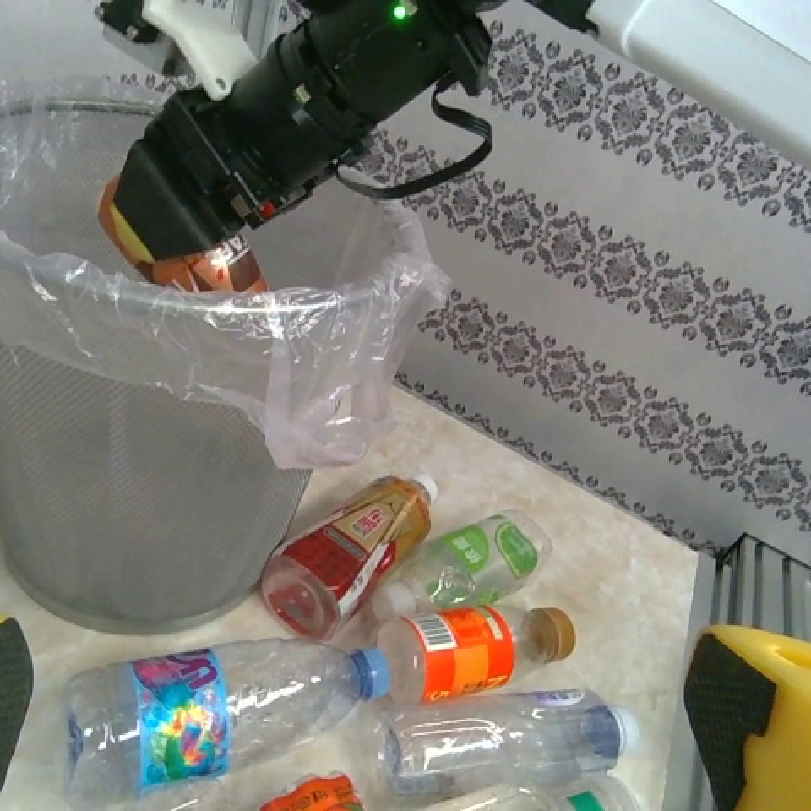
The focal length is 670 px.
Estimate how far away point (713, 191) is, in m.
0.600
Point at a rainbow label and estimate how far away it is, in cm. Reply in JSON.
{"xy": [185, 718], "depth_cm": 34.9}
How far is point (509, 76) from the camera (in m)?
0.645
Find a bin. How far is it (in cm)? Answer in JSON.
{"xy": [157, 421], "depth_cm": 32.4}
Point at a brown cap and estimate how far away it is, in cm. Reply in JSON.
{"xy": [553, 632], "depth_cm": 49.8}
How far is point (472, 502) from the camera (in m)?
0.649
